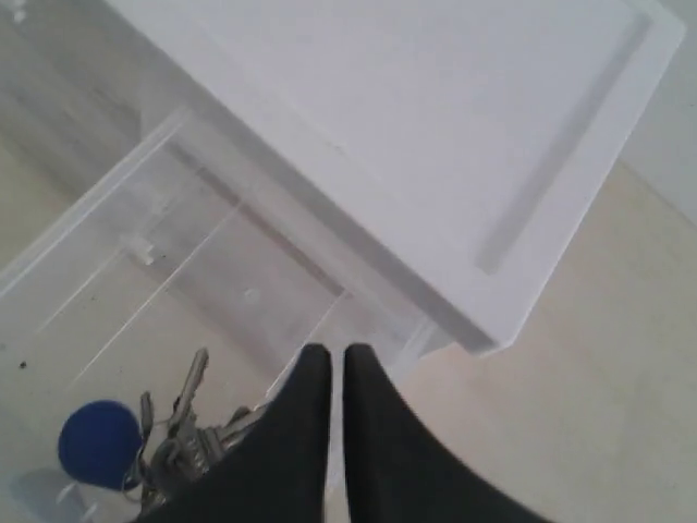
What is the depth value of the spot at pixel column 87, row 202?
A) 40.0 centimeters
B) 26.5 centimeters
A)
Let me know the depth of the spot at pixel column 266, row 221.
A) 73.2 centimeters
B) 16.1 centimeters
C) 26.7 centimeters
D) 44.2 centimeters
D)
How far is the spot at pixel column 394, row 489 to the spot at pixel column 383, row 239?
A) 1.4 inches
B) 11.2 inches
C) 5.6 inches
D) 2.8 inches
C)
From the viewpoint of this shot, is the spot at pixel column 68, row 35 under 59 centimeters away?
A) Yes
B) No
A)
